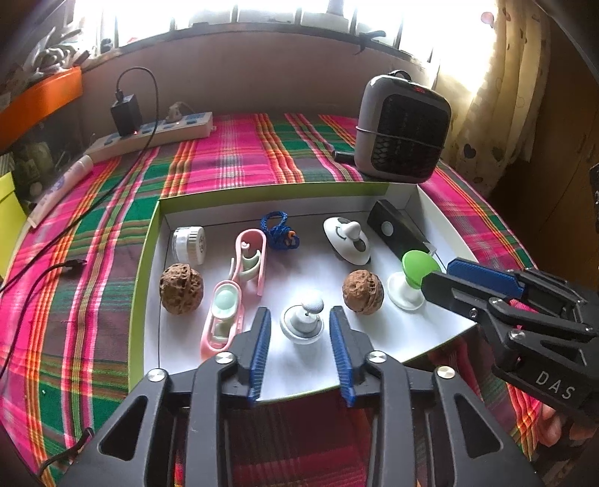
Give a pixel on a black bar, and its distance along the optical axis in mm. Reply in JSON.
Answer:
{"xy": [393, 229], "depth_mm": 181}

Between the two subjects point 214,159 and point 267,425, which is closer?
point 267,425

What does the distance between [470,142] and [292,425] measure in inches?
31.90

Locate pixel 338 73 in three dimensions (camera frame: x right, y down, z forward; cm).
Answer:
(9.1, -42.8, 41.9)

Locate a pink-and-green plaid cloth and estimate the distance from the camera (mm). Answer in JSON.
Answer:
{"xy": [232, 157], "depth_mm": 269}

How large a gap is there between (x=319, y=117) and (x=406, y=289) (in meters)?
0.43

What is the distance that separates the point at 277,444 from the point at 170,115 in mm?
449

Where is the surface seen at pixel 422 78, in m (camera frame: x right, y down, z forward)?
(0.358, -0.513, 0.454)

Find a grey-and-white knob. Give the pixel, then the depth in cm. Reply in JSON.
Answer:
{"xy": [304, 322], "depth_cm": 11.7}

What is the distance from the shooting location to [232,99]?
40.7 cm

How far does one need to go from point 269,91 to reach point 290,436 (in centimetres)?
56.5

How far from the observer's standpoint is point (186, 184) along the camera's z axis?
8.84 inches

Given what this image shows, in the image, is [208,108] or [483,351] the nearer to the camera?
[483,351]

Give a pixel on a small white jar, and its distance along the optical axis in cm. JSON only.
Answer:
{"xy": [189, 244], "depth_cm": 14.1}

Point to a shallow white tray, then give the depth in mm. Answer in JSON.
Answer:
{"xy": [442, 221], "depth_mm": 182}

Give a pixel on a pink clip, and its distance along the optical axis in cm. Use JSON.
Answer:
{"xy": [249, 259], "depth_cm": 15.1}

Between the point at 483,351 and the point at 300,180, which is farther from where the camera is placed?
the point at 300,180

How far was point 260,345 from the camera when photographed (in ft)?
0.30

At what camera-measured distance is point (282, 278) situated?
16.2 cm

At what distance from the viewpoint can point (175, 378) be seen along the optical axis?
0.219 feet

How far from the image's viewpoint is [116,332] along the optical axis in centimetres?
11.6

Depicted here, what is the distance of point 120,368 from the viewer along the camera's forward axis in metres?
0.10

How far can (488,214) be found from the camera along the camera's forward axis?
27.8 cm
